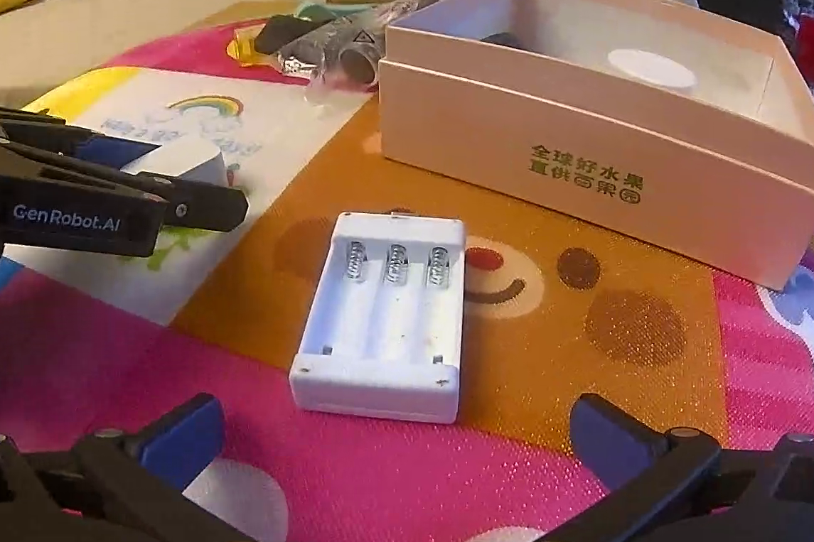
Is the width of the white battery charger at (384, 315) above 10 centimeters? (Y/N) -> N.
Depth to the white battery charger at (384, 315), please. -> 17.0 centimeters.
